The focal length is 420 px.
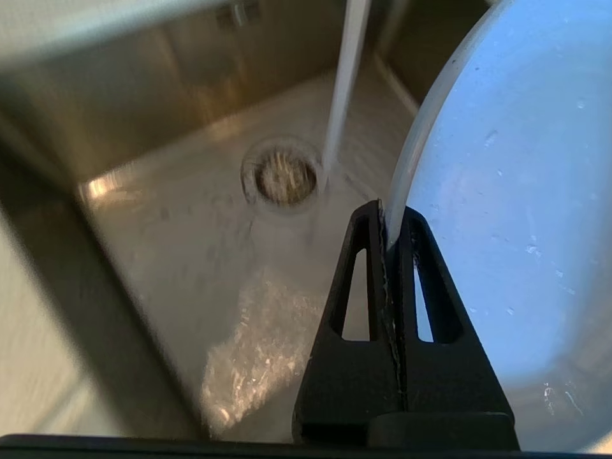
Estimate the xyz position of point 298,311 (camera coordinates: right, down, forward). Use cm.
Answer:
(-0.8, 10.4, 51.9)

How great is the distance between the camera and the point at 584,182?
174 mm

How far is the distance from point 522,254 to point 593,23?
0.09m

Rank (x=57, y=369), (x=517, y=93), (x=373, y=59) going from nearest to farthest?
(x=517, y=93), (x=57, y=369), (x=373, y=59)

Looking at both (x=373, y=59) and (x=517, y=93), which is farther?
(x=373, y=59)

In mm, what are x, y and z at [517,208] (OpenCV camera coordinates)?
(89, -9, 164)

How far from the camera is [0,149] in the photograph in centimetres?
36.3

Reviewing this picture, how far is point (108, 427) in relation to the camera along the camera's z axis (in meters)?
0.26

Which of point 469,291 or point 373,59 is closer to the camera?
point 469,291

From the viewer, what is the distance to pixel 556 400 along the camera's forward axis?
183 mm

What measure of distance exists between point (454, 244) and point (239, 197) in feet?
1.40

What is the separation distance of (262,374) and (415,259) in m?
0.42

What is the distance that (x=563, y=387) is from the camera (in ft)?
0.61

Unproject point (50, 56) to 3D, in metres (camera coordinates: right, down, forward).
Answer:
(-0.214, -0.146, 0.365)

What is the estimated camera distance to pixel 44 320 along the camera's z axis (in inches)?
10.93

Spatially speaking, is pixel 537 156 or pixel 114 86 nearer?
pixel 537 156

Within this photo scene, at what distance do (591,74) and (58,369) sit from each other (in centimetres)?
32.9

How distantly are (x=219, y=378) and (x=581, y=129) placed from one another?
0.44 meters

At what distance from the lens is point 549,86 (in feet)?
0.48

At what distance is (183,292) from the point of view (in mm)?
507

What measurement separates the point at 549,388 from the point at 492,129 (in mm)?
130

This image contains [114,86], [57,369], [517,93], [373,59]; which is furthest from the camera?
[373,59]

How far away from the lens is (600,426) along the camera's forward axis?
0.570 ft
